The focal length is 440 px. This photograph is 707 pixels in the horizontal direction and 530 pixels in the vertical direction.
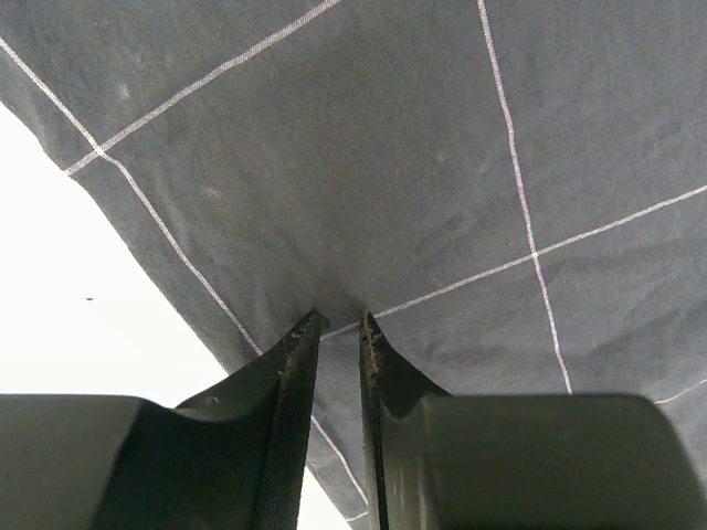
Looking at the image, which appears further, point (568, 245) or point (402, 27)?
point (568, 245)

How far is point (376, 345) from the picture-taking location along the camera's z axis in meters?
0.111

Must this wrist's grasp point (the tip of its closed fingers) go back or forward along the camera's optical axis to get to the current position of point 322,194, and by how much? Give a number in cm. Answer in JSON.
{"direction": "back", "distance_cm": 2.6}

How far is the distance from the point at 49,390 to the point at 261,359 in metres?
0.111

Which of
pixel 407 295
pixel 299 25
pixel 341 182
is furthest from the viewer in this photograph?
pixel 407 295

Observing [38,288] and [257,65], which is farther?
[38,288]

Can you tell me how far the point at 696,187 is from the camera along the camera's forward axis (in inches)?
5.25

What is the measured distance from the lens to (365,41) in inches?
4.10

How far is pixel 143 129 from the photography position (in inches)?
4.34

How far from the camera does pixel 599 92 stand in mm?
116

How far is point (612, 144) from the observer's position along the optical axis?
0.124 metres

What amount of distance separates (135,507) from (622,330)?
0.173m

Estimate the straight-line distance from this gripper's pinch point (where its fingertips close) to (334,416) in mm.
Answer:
49

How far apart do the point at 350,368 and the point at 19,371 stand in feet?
0.389

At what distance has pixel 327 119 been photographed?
0.113 metres

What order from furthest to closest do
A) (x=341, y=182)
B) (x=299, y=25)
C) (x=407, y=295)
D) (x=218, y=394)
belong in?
(x=407, y=295) > (x=341, y=182) > (x=299, y=25) > (x=218, y=394)

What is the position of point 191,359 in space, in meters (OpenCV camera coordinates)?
(-0.058, 0.032, 0.154)

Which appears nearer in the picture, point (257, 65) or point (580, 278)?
point (257, 65)

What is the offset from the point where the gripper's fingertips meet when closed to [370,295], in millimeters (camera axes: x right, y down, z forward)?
(12, -8, -7)

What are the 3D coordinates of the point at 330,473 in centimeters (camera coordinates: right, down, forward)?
(-1.0, 9.1, 19.3)

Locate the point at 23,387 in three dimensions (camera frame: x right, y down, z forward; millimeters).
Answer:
(-121, 43, 157)

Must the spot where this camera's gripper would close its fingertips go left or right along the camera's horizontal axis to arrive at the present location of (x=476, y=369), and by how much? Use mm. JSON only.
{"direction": "right", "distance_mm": 53}

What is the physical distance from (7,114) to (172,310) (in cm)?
6.8

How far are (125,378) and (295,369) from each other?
0.087m

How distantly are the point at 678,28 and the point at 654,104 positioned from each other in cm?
1.8

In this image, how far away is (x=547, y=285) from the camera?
14.9 cm

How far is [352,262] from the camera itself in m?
0.136
